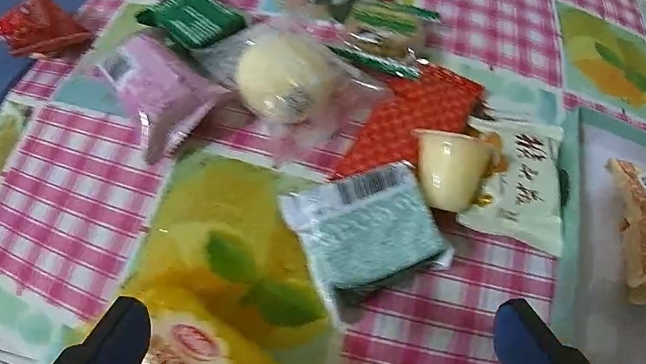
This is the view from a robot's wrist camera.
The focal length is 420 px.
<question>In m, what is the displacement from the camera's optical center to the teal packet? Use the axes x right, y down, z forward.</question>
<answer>(0.022, 0.025, 0.195)</answer>
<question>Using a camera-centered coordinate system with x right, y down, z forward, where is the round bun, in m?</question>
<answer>(-0.020, -0.057, 0.223)</answer>
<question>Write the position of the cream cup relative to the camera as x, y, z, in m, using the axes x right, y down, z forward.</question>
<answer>(0.067, -0.008, 0.209)</answer>
